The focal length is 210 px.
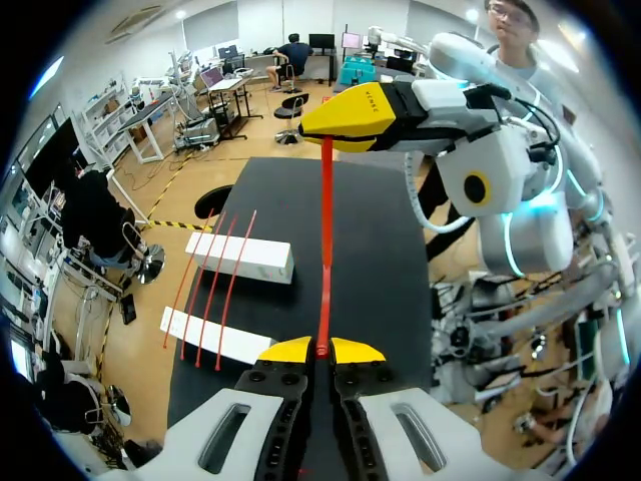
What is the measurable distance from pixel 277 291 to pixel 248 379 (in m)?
0.496

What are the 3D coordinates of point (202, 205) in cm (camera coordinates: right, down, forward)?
(-58.1, -20.0, 87.4)

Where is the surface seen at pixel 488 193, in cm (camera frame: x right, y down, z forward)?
(12.1, -4.0, 12.0)

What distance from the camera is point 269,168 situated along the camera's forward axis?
78.6 cm

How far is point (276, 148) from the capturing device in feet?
6.929

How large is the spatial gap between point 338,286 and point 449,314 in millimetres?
970

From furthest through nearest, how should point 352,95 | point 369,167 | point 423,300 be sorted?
point 369,167 > point 423,300 > point 352,95

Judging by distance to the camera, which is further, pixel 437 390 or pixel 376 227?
pixel 437 390

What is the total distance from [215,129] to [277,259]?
250.6 cm

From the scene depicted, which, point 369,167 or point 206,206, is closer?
point 369,167

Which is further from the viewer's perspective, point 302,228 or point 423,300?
point 302,228

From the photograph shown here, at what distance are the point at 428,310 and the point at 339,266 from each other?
0.285 metres

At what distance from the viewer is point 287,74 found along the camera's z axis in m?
2.733

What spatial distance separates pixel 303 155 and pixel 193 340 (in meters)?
2.055

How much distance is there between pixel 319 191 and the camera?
2.378 ft

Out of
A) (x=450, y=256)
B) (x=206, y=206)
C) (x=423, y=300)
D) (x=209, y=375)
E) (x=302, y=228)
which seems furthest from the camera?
(x=450, y=256)

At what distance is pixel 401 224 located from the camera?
0.668 m

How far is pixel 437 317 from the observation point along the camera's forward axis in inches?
44.69

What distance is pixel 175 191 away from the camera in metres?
1.787

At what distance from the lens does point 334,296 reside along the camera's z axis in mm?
543

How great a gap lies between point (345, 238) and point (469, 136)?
1.709 feet

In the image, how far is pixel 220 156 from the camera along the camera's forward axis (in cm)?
205.1

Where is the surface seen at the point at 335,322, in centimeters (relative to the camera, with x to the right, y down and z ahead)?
(2.4, 18.5, 50.9)
